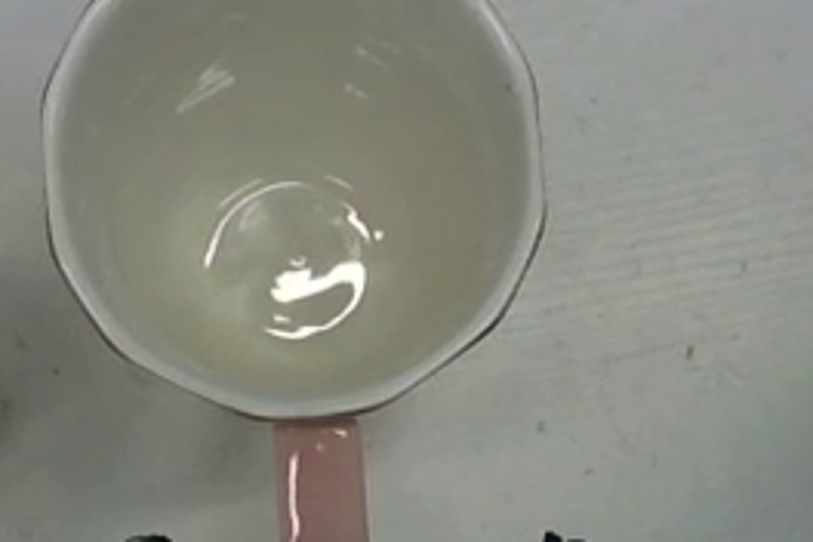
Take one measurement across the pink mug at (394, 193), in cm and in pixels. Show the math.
Physical size ~ 7.6 cm
Edges: (138, 365), (535, 99)
Apparent size = sqrt((535 - 138)**2 + (365 - 99)**2) = 478 px
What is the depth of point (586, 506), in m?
0.308
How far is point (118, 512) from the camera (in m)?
0.297
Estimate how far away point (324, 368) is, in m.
0.302
